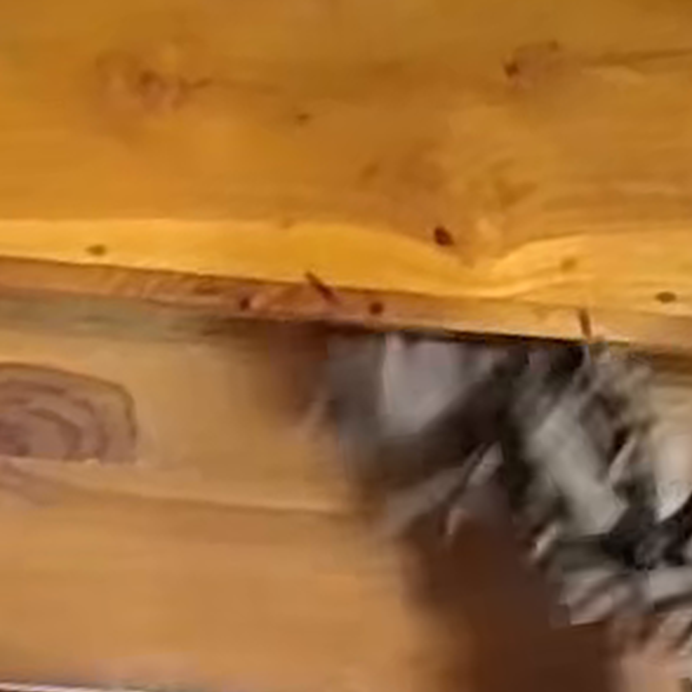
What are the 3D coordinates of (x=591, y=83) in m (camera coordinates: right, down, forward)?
(0.121, -0.129, 0.750)

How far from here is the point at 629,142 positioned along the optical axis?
75.2 cm

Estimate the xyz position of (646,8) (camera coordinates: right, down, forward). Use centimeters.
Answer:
(14.8, -16.6, 74.9)

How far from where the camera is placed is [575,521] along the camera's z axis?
75.5 centimetres

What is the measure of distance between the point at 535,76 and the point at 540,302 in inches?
4.36

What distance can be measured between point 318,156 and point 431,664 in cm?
29.0

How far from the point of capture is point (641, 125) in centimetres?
75.1

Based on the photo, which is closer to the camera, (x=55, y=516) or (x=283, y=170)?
(x=283, y=170)

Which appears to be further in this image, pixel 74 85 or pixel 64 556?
pixel 64 556

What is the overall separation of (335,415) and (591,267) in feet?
0.55

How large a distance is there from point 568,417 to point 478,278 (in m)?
0.08

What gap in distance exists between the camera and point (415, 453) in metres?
0.81

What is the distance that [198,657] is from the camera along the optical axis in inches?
33.70

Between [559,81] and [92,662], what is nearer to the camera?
[559,81]

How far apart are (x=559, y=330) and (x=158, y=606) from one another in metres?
0.28

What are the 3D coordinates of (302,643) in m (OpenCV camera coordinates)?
(-0.024, 0.161, 0.857)

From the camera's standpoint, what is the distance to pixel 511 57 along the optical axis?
0.75 m

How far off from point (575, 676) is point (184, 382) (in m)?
0.26

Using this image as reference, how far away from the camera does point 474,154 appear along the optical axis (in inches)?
29.48

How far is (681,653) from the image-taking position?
0.74m

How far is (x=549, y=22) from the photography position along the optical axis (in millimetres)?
748
